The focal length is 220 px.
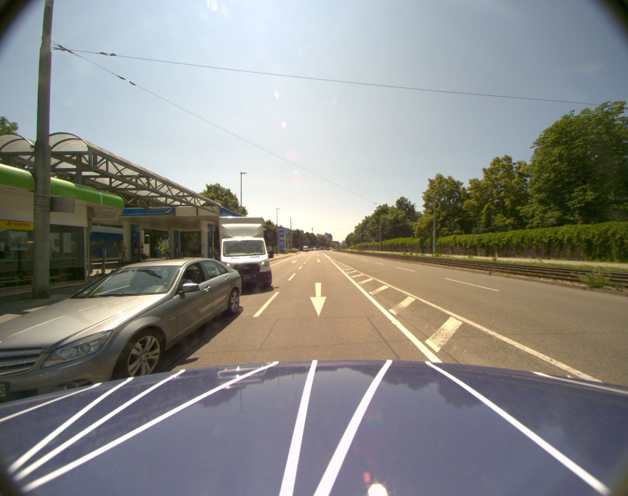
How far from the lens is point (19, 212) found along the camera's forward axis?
23.8ft

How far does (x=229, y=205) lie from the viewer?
156 ft

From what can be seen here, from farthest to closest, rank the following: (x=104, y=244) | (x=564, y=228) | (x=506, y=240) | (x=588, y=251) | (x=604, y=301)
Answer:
(x=104, y=244)
(x=506, y=240)
(x=564, y=228)
(x=588, y=251)
(x=604, y=301)

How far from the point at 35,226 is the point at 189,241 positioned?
5383 cm

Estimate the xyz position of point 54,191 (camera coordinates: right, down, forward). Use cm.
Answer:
(-857, -193, 726)

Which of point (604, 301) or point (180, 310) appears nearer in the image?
point (180, 310)

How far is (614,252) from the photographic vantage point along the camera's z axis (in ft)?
51.5

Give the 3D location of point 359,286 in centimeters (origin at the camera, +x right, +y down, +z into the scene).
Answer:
(181, 150, 910)

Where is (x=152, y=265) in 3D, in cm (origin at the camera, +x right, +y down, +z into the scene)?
(-1732, 156, 2343)

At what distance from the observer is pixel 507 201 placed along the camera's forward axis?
31972mm

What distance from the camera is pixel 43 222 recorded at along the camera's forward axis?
6874mm

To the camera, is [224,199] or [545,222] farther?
[224,199]

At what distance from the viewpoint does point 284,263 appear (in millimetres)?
24612

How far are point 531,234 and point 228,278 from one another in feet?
93.6

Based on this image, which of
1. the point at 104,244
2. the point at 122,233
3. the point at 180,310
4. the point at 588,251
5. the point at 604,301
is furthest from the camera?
the point at 122,233

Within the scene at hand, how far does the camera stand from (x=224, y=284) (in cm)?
504

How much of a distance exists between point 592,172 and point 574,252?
10493mm

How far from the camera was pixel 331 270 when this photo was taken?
15.8 meters

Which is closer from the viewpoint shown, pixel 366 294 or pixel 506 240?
pixel 366 294

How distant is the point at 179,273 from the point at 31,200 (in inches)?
333

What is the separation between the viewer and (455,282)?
9919 millimetres

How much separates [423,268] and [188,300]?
16.7 m

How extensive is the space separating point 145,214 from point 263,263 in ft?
62.3
